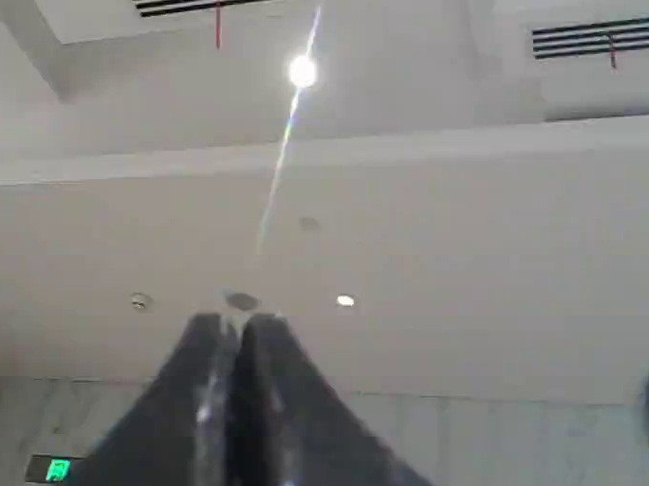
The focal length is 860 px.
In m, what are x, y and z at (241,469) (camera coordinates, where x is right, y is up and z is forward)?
(-0.010, -0.026, 0.101)

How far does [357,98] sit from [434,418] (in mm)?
2070

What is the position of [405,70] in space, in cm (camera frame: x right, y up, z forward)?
(28.8, 61.2, 305.9)

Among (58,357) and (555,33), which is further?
(58,357)

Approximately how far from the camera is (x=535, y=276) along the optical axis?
340.6 centimetres

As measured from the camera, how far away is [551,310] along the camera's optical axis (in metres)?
3.630

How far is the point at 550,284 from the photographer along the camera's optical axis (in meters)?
3.447

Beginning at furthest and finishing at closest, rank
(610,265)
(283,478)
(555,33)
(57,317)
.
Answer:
1. (57,317)
2. (610,265)
3. (555,33)
4. (283,478)

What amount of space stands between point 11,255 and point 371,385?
1.925m

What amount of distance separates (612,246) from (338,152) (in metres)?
1.025

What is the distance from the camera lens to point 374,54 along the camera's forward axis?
9.989 ft

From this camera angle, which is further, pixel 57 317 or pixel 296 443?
pixel 57 317

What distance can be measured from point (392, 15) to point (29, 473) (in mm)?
3451

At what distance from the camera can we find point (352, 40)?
2996mm

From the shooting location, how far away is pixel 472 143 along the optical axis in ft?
9.294

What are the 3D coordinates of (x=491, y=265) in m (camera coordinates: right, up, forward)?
(0.633, -0.082, 3.393)

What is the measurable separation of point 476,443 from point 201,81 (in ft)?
7.646

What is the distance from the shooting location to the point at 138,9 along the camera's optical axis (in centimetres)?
263.8

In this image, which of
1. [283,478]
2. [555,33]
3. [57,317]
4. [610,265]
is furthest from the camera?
[57,317]

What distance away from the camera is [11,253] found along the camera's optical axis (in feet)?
12.500

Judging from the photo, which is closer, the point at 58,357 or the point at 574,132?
the point at 574,132

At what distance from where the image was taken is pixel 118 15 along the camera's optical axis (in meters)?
2.670

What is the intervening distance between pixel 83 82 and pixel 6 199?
59.9 centimetres
